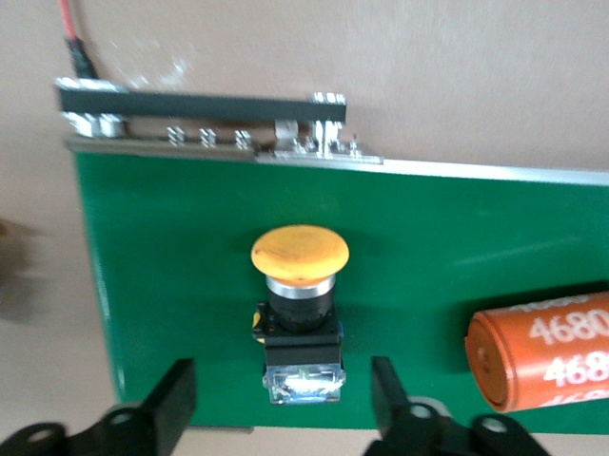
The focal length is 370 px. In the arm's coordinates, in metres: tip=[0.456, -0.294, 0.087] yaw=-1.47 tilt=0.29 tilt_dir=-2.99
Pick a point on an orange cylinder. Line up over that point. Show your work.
Orange cylinder: at (536, 353)
Going straight down, the gripper lands at: (284, 371)
Gap right in the picture ≈ 0.109 m
Gap up in the picture ≈ 0.010 m
Picture right, in the arm's axes = (cos(yaw), sin(yaw)) = (cos(-1.47), sin(-1.47)) = (0.101, -0.995)
Picture up, in the arm's axes = (-sin(yaw), cos(yaw)) = (0.995, 0.101)
Move = gap right × picture right + gap up × picture up = 0.109 × (0.101, -0.995) + 0.010 × (0.995, 0.101) = (0.021, -0.107) m
Target = tip + move = (0.456, -0.294) + (0.021, -0.107) = (0.477, -0.401) m
Length of the move = √(0.021² + (-0.107)²) = 0.109 m
Lined up already (within 0.02 m)? 0.109 ≥ 0.02, so no
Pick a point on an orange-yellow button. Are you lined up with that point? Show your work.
Orange-yellow button: at (299, 256)
Going straight down, the gripper lands at: (284, 371)
Gap right in the picture ≈ 0.008 m
Gap up in the picture ≈ 0.053 m
Picture right, in the arm's axes = (cos(yaw), sin(yaw)) = (cos(-1.47), sin(-1.47)) = (0.101, -0.995)
Picture up, in the arm's axes = (-sin(yaw), cos(yaw)) = (0.995, 0.101)
Move = gap right × picture right + gap up × picture up = 0.008 × (0.101, -0.995) + 0.053 × (0.995, 0.101) = (0.054, -0.003) m
Target = tip + move = (0.456, -0.294) + (0.054, -0.003) = (0.510, -0.297) m
Length of the move = √(0.054² + (-0.003)²) = 0.054 m
Lined up (within 0.02 m)? 0.054 ≥ 0.02, so no
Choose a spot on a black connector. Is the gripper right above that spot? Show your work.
Black connector: at (83, 66)
Going straight down, the gripper lands at: (284, 371)
Gap right in the picture ≈ -0.105 m
Gap up in the picture ≈ 0.131 m
Picture right, in the arm's axes = (cos(yaw), sin(yaw)) = (cos(-1.47), sin(-1.47)) = (0.101, -0.995)
Picture up, in the arm's axes = (-sin(yaw), cos(yaw)) = (0.995, 0.101)
Move = gap right × picture right + gap up × picture up = -0.105 × (0.101, -0.995) + 0.131 × (0.995, 0.101) = (0.120, 0.118) m
Target = tip + move = (0.456, -0.294) + (0.120, 0.118) = (0.576, -0.176) m
Length of the move = √(0.120² + 0.118²) = 0.168 m
Lined up (within 0.02 m)? 0.168 ≥ 0.02, so no
